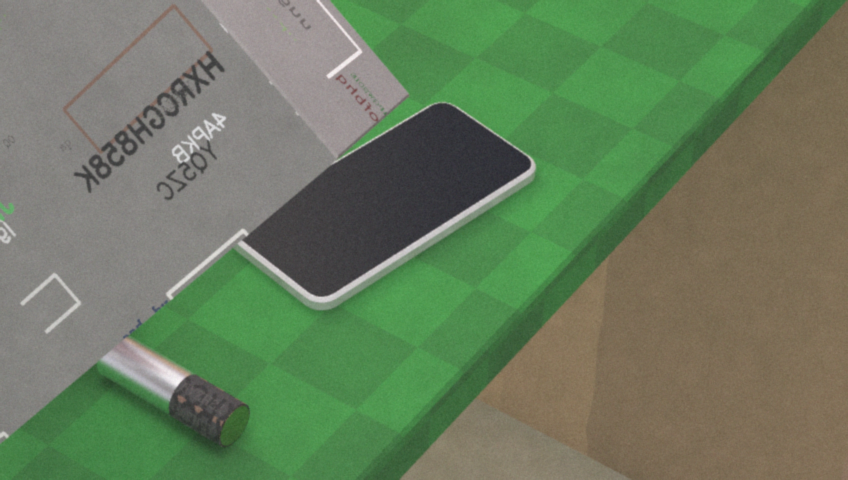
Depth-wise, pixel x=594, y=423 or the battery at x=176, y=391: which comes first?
The battery at x=176, y=391.
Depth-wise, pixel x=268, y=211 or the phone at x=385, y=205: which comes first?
Pixel x=268, y=211.
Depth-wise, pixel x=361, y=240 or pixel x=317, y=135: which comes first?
Pixel x=317, y=135.
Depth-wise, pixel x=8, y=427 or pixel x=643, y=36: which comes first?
Pixel x=8, y=427.
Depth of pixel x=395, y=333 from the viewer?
1030 mm.
